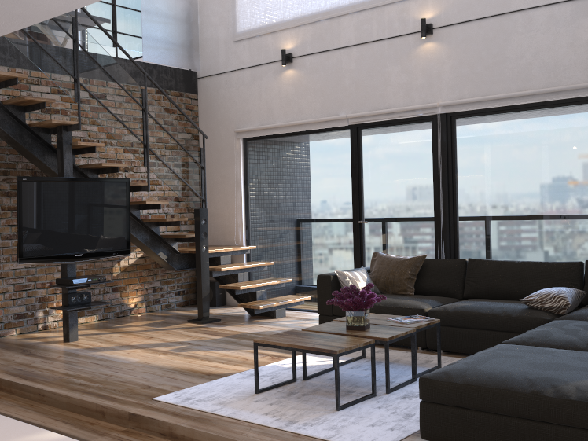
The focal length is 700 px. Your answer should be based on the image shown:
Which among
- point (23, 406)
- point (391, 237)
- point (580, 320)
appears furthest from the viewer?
point (391, 237)

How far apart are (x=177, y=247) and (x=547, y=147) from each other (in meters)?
3.96

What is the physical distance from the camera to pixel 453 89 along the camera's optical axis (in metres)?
6.72

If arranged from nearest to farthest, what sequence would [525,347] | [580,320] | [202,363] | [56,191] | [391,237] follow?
[525,347], [580,320], [202,363], [56,191], [391,237]

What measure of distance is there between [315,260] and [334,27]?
2.56m

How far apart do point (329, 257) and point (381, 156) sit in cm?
127

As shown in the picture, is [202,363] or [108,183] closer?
[202,363]

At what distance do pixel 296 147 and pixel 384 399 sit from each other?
4.20 metres

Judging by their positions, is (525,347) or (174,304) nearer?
(525,347)

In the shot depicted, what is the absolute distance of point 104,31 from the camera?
6.43 m

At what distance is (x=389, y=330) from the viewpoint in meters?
4.63

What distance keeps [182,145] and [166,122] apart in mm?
321

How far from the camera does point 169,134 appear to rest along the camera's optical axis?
23.3 feet

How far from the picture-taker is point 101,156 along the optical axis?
25.0 ft

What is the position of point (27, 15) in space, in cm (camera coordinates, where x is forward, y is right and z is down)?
(354, -138, -106)

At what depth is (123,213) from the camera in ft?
21.9

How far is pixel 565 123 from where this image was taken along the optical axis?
20.3 ft

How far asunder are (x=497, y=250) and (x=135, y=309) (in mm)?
4030

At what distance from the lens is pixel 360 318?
15.3ft

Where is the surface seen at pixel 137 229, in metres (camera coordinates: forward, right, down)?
(7.41, -1.69, 0.10)

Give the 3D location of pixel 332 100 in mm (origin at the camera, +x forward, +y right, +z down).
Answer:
(7554, 417, -1299)

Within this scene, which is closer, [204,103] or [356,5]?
[356,5]

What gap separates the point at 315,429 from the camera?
12.1 feet
